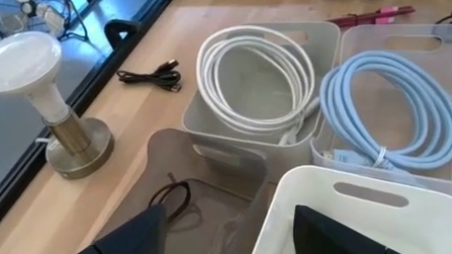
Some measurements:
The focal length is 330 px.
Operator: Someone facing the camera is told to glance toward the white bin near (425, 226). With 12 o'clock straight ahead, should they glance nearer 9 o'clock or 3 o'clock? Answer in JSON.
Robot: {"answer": "9 o'clock"}
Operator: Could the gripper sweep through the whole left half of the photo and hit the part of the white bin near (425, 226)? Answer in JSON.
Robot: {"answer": "no"}
